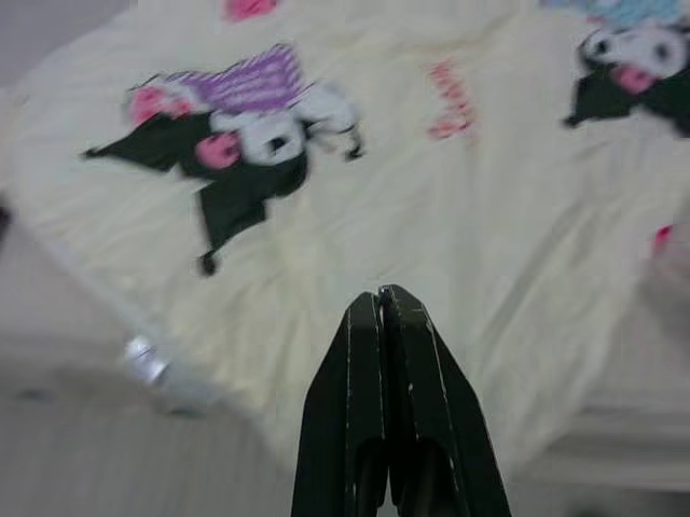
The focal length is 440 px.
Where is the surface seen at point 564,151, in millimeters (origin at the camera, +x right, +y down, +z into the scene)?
(203, -103, 420)

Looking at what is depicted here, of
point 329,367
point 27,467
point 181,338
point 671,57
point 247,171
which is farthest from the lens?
point 27,467

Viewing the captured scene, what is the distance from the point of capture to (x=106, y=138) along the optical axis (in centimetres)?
43.0

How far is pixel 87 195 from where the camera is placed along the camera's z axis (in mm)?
401

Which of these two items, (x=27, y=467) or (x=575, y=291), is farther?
(x=27, y=467)

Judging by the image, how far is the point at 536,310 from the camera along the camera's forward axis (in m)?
0.356

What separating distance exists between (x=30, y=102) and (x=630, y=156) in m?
0.607

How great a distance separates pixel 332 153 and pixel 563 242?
0.729ft

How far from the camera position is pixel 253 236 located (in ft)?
1.239

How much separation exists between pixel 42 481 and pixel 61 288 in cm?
63.3

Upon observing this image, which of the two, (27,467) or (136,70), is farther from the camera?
(27,467)

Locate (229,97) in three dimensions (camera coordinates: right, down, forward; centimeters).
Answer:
(-12.5, -16.7, 45.6)

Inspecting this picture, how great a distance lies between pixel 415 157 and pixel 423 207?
2.22 inches

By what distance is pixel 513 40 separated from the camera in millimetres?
512

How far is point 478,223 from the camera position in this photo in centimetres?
38.3

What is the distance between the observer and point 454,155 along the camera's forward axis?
0.420 meters

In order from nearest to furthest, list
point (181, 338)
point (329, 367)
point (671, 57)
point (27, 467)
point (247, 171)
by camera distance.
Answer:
1. point (329, 367)
2. point (181, 338)
3. point (247, 171)
4. point (671, 57)
5. point (27, 467)

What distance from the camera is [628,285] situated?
0.369m

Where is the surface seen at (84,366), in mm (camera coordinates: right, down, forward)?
(-256, 103, 427)

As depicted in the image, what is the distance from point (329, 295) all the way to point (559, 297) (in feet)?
0.610

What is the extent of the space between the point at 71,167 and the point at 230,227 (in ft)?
0.581

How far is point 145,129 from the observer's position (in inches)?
17.01

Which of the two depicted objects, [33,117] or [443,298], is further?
[33,117]
